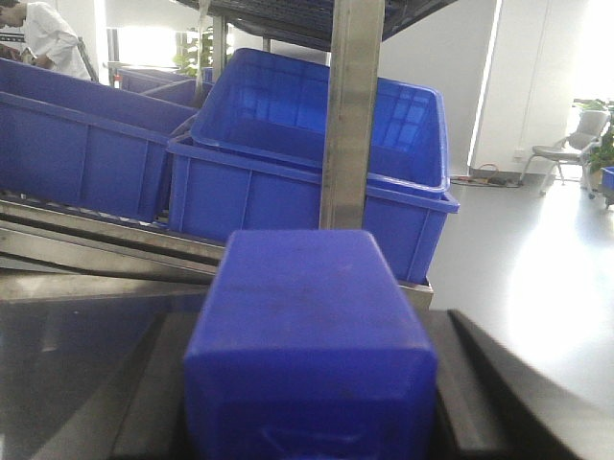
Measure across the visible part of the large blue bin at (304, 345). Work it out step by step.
Actual size ≈ 3.7 cm
Opposite edges: (189, 345), (431, 345)
Size in pixels = 431 − 189 = 242 px
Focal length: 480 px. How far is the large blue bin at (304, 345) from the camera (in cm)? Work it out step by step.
Distance from the camera = focal length × actual size / size in pixels = 480 × 3.7 / 242 = 7.3 cm
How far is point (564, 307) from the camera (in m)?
2.296
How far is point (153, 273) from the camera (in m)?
0.751
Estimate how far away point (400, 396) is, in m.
0.073
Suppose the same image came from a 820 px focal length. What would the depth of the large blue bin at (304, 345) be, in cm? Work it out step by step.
Distance from the camera = focal length × actual size / size in pixels = 820 × 3.7 / 242 = 12.5 cm
